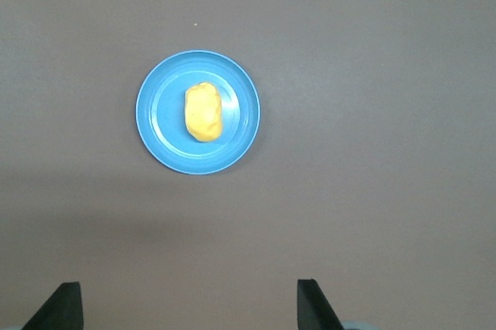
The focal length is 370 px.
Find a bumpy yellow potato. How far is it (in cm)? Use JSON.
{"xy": [202, 101], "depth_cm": 55.2}
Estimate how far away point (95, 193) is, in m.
0.61
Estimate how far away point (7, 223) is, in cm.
61.2
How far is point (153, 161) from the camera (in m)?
0.61
